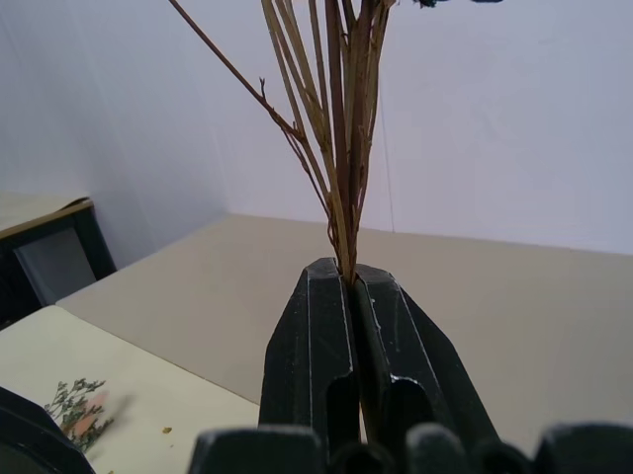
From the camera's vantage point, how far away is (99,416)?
0.385 m

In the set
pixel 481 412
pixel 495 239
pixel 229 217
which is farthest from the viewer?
pixel 229 217

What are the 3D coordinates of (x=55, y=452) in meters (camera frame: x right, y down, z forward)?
(-0.085, 0.071, 0.127)

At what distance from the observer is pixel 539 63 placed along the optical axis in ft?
1.413

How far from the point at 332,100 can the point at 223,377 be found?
388 millimetres

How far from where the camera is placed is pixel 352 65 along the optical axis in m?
0.077

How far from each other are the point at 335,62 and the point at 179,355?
17.63 inches

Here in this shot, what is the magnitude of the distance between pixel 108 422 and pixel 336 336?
409mm

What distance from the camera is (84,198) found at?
3.850 ft

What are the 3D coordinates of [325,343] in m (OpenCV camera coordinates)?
(0.002, 0.017, 0.063)

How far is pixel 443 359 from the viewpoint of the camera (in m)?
0.063

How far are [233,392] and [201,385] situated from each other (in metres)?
0.041

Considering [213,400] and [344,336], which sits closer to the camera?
[344,336]

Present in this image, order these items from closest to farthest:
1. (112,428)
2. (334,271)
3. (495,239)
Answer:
(334,271) → (112,428) → (495,239)

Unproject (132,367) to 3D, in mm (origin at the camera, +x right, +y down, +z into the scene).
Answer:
(-210, 153, 451)

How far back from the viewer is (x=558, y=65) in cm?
42.1

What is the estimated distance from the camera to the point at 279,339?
68mm

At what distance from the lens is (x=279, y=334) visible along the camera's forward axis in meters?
0.069

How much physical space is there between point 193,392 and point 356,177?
0.386 metres

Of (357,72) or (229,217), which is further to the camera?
(229,217)

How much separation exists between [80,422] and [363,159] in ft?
1.405

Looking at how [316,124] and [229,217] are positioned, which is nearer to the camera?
[316,124]

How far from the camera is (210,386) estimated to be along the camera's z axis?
404 millimetres
